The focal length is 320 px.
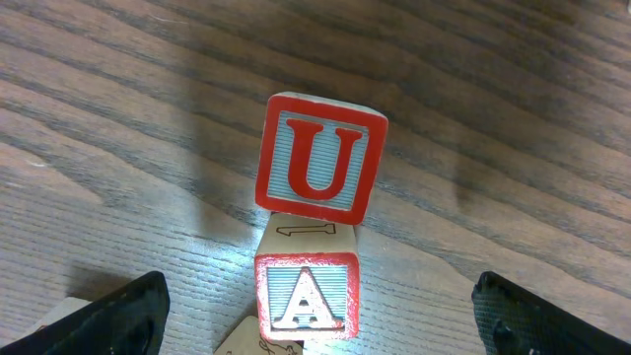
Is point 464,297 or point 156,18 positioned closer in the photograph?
point 156,18

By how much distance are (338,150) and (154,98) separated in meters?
0.07

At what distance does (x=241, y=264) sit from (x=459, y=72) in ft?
0.34

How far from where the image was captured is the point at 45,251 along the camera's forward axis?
12.4 cm

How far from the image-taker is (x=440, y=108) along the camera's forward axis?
0.11 meters

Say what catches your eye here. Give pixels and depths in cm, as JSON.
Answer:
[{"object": "cube", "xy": [307, 297], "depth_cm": 9.3}, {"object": "worktop", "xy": [119, 148], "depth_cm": 11.2}]

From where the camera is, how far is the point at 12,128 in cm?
11.0

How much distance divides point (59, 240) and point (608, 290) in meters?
0.22

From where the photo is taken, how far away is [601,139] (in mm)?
109

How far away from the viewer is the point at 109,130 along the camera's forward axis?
110 millimetres

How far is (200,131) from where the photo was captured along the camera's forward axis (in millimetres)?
110

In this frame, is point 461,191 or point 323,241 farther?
point 461,191

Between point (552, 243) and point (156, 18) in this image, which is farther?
point (552, 243)

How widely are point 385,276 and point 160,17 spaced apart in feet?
0.39

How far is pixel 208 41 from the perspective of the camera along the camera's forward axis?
0.10 meters

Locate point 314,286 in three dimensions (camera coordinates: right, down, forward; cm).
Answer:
(-0.1, 3.1, 9.2)

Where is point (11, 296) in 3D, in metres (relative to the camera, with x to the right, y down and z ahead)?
(-0.125, 0.048, 0.130)

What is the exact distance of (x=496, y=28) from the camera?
10.0cm
